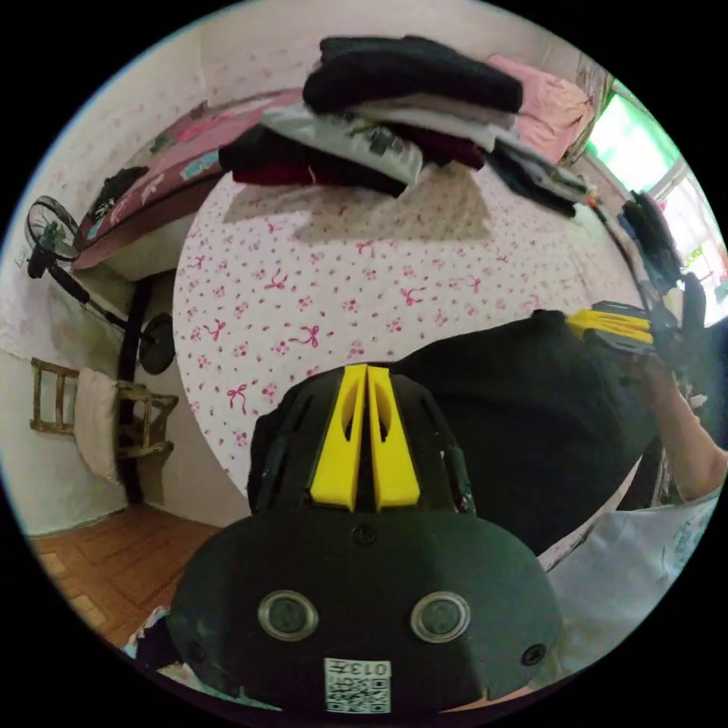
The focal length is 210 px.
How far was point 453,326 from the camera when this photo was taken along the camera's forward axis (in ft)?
0.873

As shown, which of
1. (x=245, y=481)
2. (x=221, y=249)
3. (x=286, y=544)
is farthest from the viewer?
(x=221, y=249)

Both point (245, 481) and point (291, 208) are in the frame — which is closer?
point (245, 481)

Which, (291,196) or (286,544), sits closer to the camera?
(286,544)

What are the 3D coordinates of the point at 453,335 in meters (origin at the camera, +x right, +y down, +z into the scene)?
(0.112, -0.046, 0.264)

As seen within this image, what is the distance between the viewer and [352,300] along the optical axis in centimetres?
26.1

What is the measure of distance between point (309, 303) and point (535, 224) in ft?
1.770

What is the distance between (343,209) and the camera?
0.958ft

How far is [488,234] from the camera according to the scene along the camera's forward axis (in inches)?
12.15

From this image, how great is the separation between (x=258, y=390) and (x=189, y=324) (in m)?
0.155

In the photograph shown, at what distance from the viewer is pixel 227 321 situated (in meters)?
0.243

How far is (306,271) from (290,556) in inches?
11.67

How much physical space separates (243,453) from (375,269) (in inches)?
11.30

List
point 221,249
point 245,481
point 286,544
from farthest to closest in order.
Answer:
point 221,249
point 245,481
point 286,544

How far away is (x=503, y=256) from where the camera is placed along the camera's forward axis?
301mm

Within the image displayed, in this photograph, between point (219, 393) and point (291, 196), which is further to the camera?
point (291, 196)

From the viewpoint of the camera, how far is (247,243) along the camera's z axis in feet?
0.882

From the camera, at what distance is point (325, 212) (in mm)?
289

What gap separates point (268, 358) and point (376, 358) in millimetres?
129

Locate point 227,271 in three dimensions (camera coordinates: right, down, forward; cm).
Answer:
(-20.9, -14.7, 25.7)

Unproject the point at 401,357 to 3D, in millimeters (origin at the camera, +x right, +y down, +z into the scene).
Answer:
(40, -16, 253)

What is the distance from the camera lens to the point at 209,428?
214mm

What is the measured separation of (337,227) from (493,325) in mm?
275
